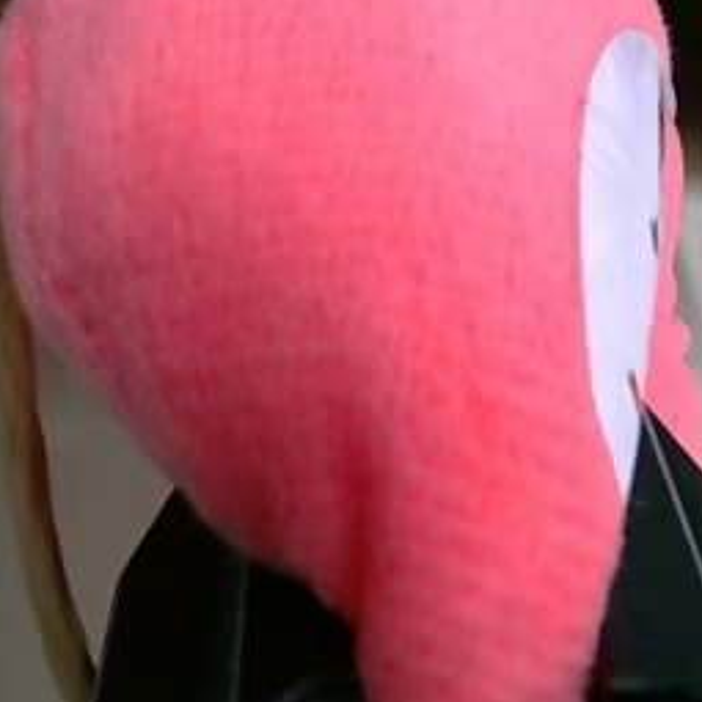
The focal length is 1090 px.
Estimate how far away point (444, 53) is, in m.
0.058
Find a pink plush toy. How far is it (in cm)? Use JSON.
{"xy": [339, 147], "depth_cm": 5.5}
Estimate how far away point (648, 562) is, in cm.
6.1
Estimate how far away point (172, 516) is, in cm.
6.6
